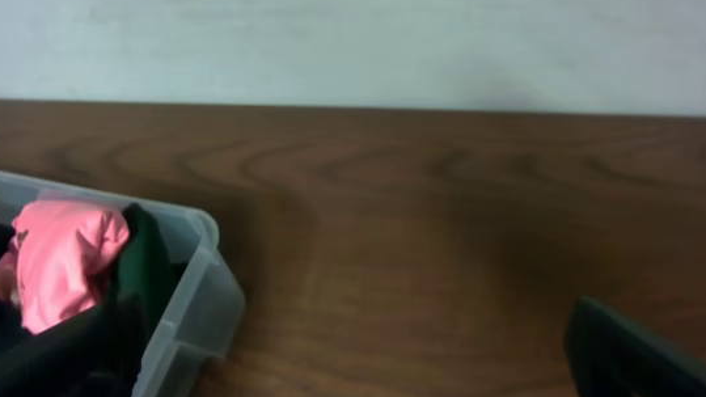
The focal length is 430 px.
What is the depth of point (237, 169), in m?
0.540
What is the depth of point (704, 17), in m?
0.409
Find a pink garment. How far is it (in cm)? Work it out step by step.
Location: (58, 260)
Edge pixels: (20, 322), (92, 201)
Apparent size = √((92 - 20)² + (322 - 201)²) = 141 px
Actual size ≈ 10.2 cm
Distance = focal length · actual size / apparent size = 430 · 10.2 / 141 = 31.1 cm
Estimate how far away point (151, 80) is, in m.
0.599
